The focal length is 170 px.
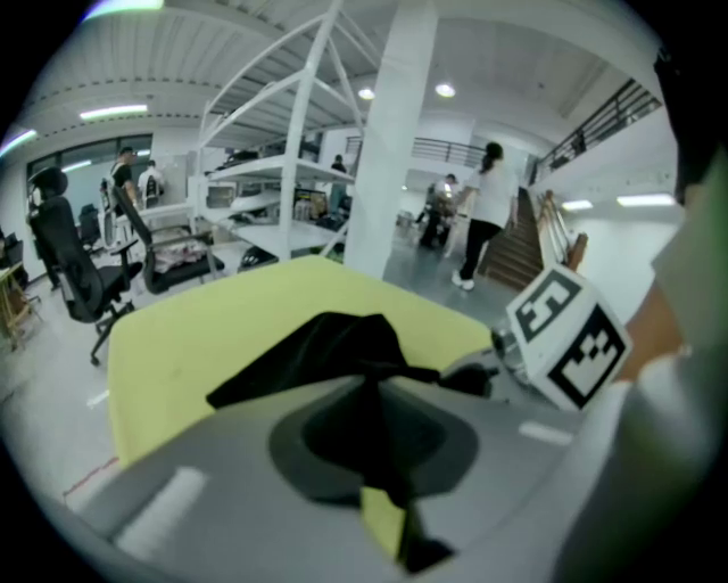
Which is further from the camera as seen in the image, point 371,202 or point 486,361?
point 371,202

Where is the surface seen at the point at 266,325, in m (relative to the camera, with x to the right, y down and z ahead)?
(-0.178, 0.059, 0.282)

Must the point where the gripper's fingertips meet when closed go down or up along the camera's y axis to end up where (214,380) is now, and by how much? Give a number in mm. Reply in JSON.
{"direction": "down", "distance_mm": 68}

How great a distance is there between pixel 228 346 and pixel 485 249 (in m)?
2.903

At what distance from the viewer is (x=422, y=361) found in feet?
0.912

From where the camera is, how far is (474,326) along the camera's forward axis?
389mm

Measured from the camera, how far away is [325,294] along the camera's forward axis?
0.403 meters

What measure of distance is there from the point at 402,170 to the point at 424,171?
18.614ft

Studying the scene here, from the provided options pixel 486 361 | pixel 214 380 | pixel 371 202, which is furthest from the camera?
pixel 371 202

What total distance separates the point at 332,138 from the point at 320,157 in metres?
0.932

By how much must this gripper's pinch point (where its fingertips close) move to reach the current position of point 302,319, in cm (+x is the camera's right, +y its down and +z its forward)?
(-13.0, -0.2, 20.5)

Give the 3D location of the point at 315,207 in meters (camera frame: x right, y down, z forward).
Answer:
(-1.181, -2.012, 3.740)

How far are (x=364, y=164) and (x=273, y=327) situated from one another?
0.994 m

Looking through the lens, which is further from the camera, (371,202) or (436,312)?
(371,202)

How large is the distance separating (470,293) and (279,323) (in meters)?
2.022

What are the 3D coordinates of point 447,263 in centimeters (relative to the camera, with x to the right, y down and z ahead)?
(136.8, -48.2, 267.3)

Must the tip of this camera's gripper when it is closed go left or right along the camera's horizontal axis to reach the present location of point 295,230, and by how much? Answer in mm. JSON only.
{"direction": "left", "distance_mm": 512}

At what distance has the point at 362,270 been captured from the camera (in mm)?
1118

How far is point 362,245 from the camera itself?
1.053m

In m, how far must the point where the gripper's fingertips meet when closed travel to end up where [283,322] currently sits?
0.245

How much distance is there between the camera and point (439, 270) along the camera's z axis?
7.364 feet

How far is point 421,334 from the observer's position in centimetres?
33.9

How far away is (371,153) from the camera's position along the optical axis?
0.811m

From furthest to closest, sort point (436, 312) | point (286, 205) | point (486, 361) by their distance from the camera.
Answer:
point (286, 205) > point (436, 312) > point (486, 361)

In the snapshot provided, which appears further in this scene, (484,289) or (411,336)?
(484,289)

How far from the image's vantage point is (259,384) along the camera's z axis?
0.192 m

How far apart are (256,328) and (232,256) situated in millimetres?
1969
